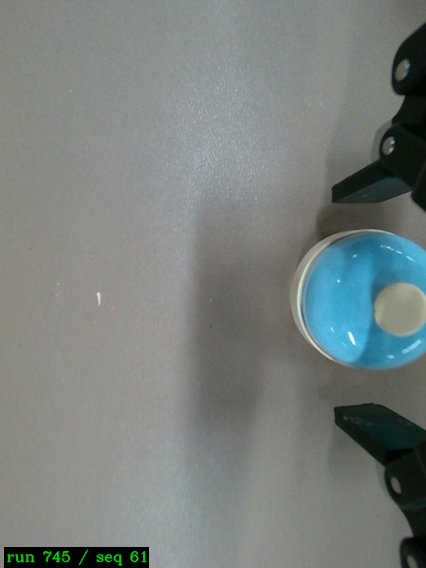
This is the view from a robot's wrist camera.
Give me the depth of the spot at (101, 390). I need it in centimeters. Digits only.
16.9
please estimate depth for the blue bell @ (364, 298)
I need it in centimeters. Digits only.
13.3
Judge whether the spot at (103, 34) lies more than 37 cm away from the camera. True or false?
false
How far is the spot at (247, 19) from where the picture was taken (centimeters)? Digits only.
15.5
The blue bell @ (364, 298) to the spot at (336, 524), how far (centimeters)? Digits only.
12.4
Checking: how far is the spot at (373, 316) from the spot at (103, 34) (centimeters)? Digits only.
17.1
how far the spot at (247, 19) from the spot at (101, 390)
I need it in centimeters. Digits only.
18.7
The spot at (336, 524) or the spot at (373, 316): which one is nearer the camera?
spot at (373, 316)
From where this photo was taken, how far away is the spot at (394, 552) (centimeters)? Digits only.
17.3
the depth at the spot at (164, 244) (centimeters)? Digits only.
16.3
